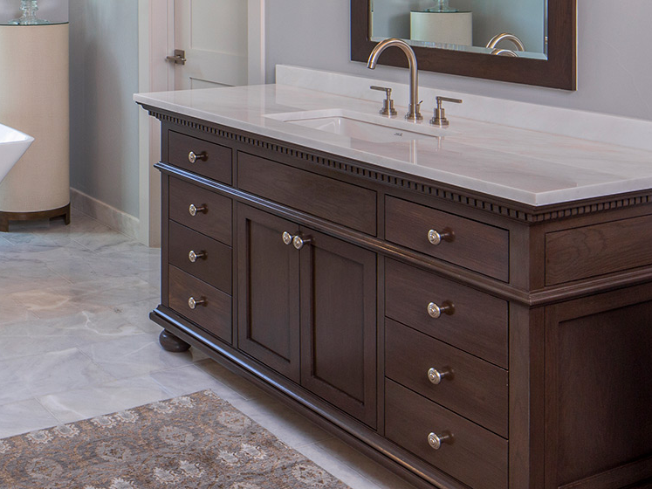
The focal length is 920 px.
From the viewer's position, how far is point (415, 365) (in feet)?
6.65

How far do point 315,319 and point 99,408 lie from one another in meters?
0.75

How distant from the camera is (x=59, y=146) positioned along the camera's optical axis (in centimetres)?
472

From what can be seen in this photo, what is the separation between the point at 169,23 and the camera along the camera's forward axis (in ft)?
14.0

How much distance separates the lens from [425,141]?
2.19 m

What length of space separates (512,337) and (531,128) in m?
0.78

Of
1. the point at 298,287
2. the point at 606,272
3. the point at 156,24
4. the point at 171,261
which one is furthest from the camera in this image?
the point at 156,24

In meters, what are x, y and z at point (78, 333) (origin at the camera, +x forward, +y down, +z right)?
(3.30, 0.32, -0.88)

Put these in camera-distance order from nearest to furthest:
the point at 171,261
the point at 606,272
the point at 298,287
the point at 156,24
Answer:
1. the point at 606,272
2. the point at 298,287
3. the point at 171,261
4. the point at 156,24

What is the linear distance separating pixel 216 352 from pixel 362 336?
75cm

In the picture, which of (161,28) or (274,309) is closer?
(274,309)

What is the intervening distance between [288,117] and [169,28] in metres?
1.86

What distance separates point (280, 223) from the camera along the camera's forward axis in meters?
2.44

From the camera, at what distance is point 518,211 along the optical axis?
5.46 feet

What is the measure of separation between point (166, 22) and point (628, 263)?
299cm

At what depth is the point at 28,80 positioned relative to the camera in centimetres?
454

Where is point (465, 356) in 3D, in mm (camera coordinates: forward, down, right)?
(1878, 229, 286)

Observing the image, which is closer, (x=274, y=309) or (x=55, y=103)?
(x=274, y=309)

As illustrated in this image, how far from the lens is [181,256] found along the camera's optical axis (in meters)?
2.99

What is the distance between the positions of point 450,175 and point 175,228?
1.43m

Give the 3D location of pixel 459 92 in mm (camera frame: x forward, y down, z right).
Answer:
(2571, -426, 374)

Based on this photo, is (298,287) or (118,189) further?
(118,189)

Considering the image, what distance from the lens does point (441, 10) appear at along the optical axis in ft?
8.35
